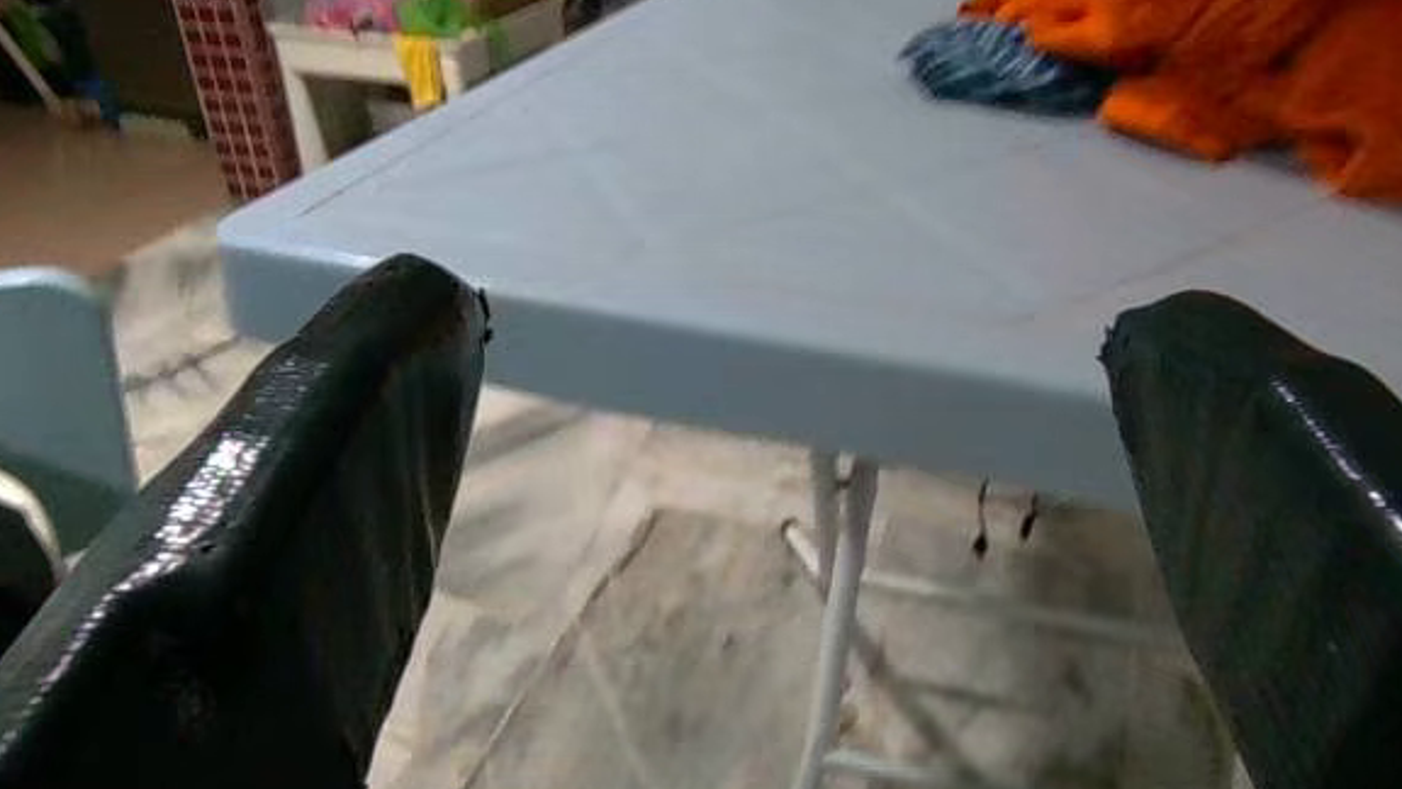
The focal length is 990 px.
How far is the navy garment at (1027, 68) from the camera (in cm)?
50.0
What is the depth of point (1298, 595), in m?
0.070
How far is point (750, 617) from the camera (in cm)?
118.5
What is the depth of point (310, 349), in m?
0.077
